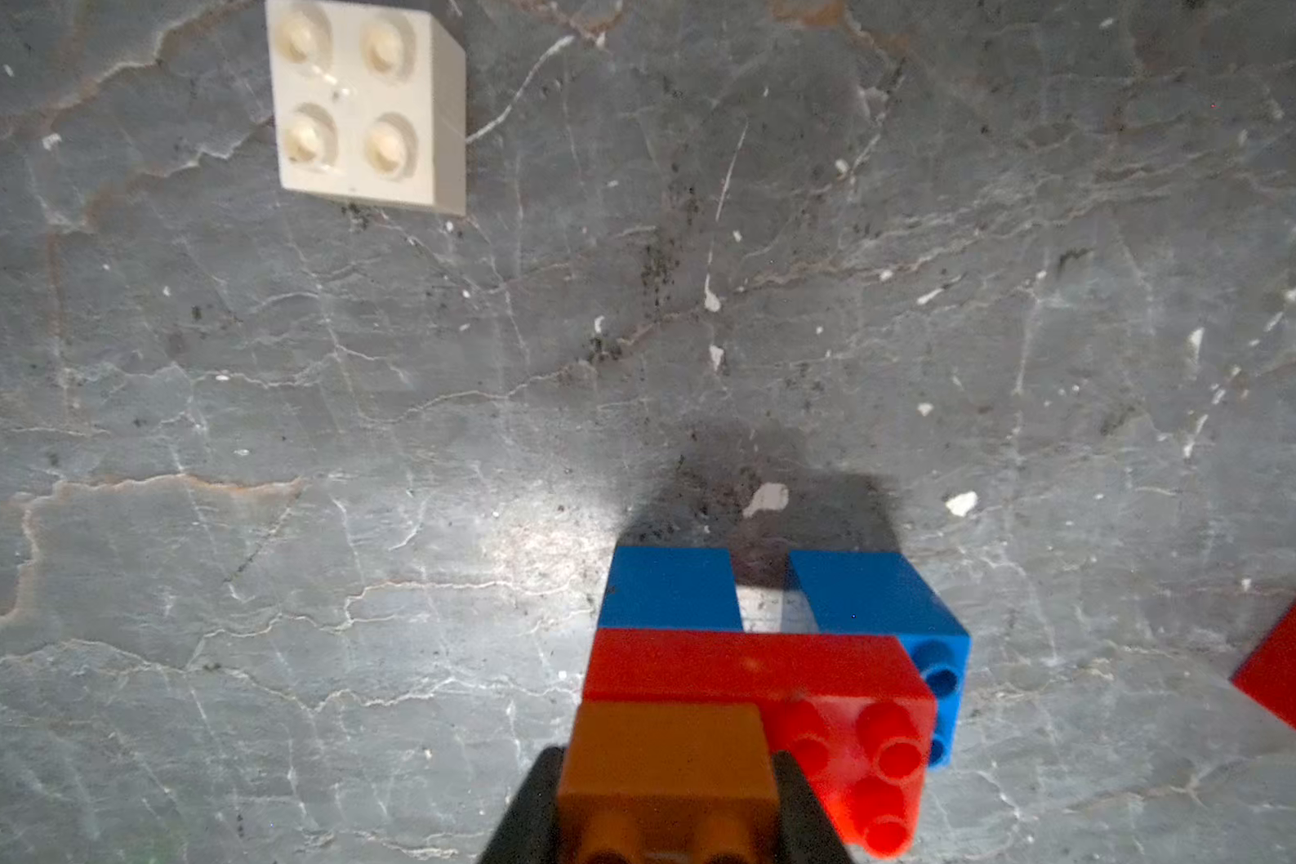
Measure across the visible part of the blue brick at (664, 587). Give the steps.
Actual span ≈ 3.1 cm
Opposite edges: (607, 586), (736, 590)
Span in pixels = sqrt((736 - 607)^2 + (590 - 586)^2) = 129 px
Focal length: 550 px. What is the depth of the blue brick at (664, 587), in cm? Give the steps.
Distance = focal length * actual span / span in pixels = 550 * 3.1 / 129 = 13.2 cm
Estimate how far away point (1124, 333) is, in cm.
13.4
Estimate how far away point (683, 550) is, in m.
0.149
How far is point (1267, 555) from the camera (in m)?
0.149
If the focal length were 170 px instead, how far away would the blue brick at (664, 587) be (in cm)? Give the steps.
Distance = focal length * actual span / span in pixels = 170 * 3.1 / 129 = 4.1 cm
